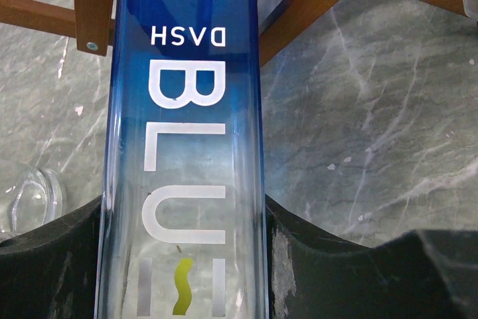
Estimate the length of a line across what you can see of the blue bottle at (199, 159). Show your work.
Real span ~ 5.6 cm
Edge pixels: (106, 159), (261, 159)
Apparent span = 261 - 106 = 155 px
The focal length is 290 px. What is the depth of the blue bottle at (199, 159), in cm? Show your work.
Depth = focal length * real span / apparent span = 290 * 5.6 / 155 = 10.5 cm
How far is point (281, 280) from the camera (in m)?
0.087
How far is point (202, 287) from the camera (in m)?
0.094
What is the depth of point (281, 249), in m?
0.087
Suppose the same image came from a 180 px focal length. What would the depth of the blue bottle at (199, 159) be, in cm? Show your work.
Depth = focal length * real span / apparent span = 180 * 5.6 / 155 = 6.5 cm
